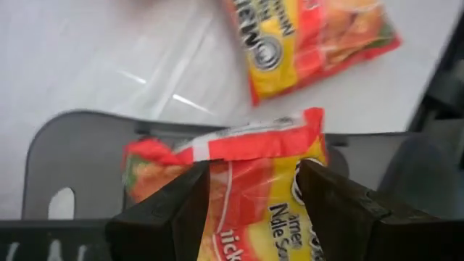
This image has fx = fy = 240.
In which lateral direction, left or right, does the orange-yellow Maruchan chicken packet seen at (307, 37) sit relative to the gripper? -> right
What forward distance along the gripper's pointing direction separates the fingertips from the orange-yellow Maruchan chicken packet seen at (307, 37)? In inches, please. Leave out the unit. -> 3.3
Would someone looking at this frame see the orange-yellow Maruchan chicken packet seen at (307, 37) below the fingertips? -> no
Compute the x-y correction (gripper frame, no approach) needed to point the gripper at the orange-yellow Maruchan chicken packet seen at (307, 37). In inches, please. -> right 1.6 and up 2.5
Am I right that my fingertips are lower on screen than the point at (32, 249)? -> no
